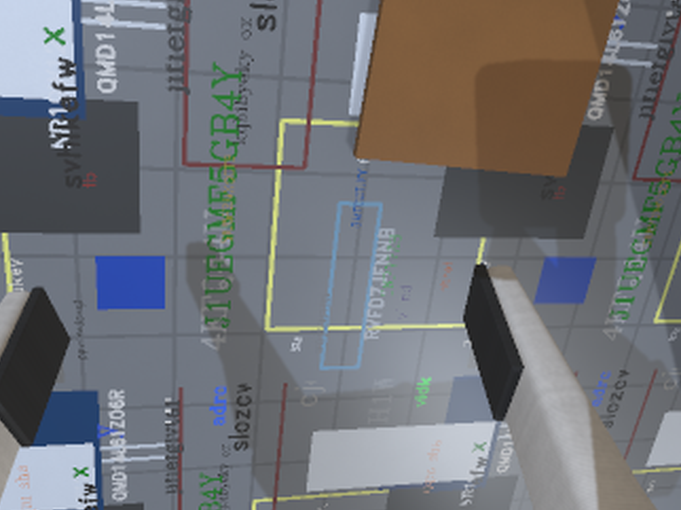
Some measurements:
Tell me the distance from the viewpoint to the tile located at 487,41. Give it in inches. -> Measured from the camera, the tile located at 487,41 is 5.9 in away.
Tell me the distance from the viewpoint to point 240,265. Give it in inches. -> Measured from the camera, point 240,265 is 6.8 in away.
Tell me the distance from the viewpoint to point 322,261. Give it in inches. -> Measured from the camera, point 322,261 is 7.0 in away.
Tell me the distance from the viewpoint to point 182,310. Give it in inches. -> Measured from the camera, point 182,310 is 7.0 in away.
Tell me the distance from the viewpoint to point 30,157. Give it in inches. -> Measured from the camera, point 30,157 is 5.6 in away.
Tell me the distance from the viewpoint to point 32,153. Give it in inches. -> Measured from the camera, point 32,153 is 5.6 in away.
